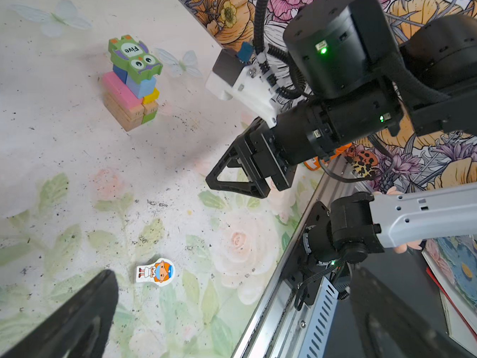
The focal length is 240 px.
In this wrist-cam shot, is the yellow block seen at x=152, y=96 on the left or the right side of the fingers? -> left
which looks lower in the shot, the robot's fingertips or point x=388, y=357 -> point x=388, y=357
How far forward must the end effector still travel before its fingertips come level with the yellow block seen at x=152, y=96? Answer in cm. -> about 33.3 cm
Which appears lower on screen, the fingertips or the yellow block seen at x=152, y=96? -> the fingertips
